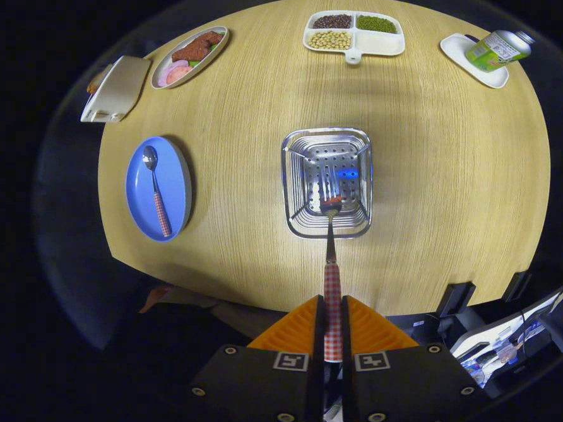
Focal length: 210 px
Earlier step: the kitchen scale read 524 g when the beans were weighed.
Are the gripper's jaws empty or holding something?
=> Holding a utensil's handle
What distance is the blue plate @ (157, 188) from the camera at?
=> 35.9 cm.
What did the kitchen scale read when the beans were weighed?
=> 524 g
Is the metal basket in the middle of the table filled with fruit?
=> No, there is no fruit in the metal basket.
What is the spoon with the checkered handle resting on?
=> The spoon is resting on a blue plate.
